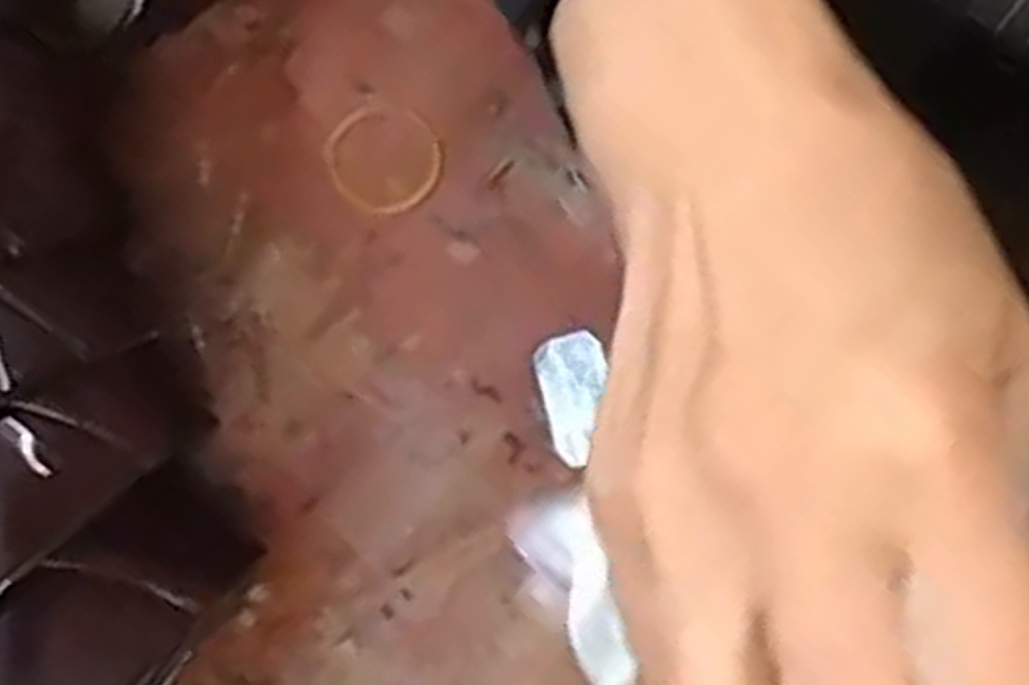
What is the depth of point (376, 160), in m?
0.421
